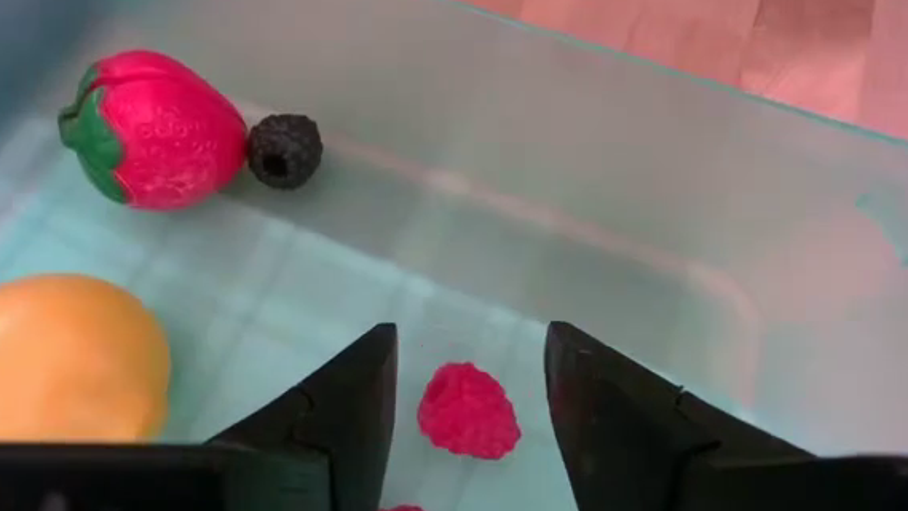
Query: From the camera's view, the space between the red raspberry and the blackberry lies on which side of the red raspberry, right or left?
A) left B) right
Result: A
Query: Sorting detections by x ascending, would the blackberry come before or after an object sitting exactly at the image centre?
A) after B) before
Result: B
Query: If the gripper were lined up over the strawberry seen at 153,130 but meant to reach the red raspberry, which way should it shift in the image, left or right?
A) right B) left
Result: A
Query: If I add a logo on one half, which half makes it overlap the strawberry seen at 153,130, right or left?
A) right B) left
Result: B
